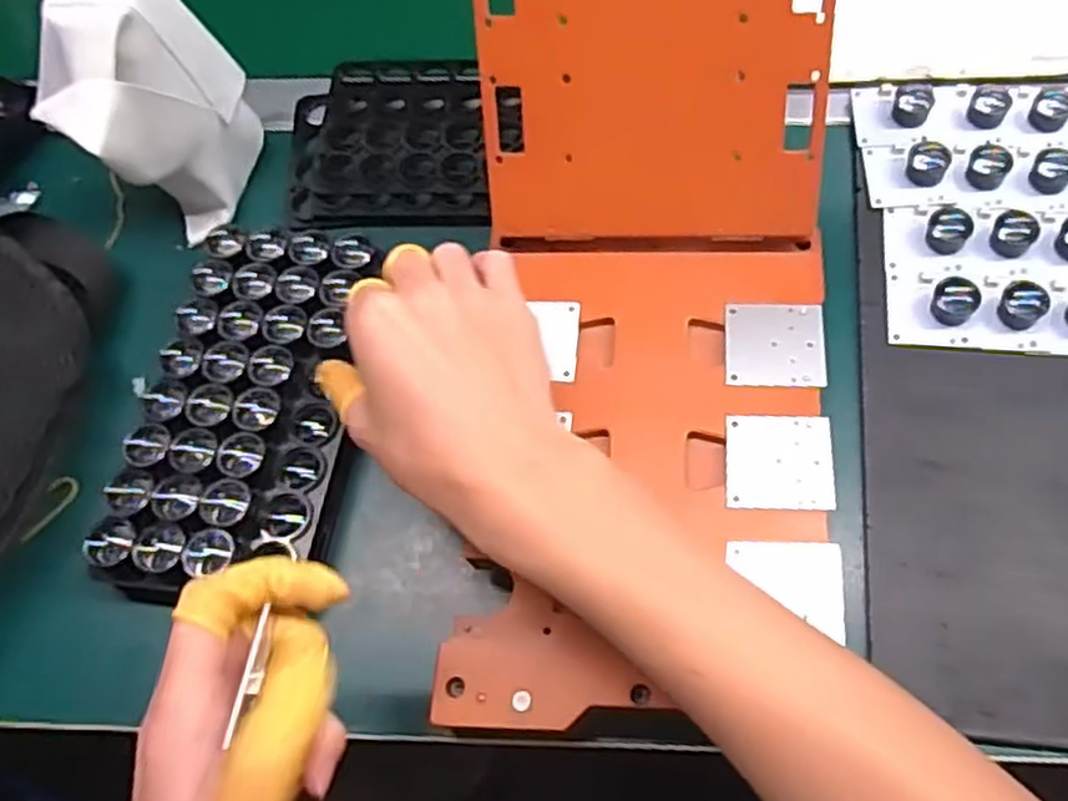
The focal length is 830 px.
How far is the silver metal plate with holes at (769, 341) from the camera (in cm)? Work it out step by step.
Opposite edges: (724, 348), (825, 348)
Physical span ≈ 4.9 cm
Apparent span = 825 - 724 = 101 px
Depth = focal length * physical span / apparent span = 830 * 4.9 / 101 = 40.3 cm
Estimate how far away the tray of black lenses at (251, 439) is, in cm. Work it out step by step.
Opposite edges: (262, 229), (165, 608)
Physical span ≈ 19.5 cm
Apparent span = sqrt((262 - 165)^2 + (608 - 229)^2) = 391 px
Depth = focal length * physical span / apparent span = 830 * 19.5 / 391 = 41.4 cm
